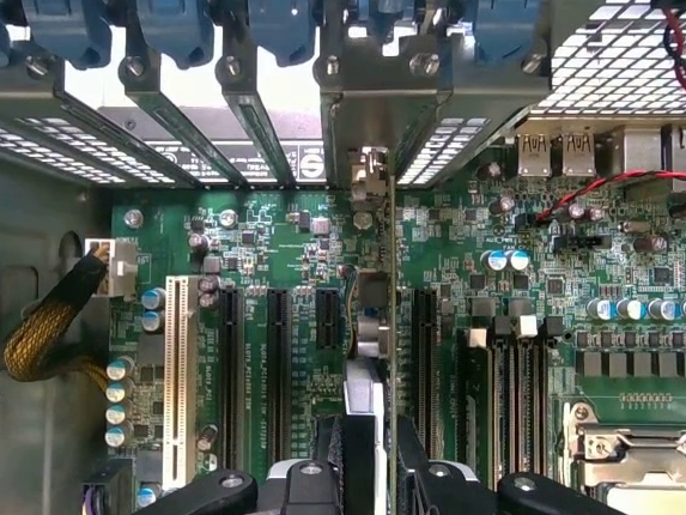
Prompt: Between the point at (558, 472) and the silver metal bracket located at (368, 175), which is further from where the shot was taken?
Response: point at (558, 472)

Prompt: In this picture, how far from the camera is the point at (259, 440)? Report lengths in millimetres. Digits only.
Response: 201

Prompt: How far apart are the silver metal bracket located at (368, 175) and the motherboard located at (521, 320) in real space, point to point? Report lengths in millimetres. Digits only.
Response: 92

Prompt: closer one? the point at (685, 185) / the point at (486, 52)
Response: point at (486, 52)

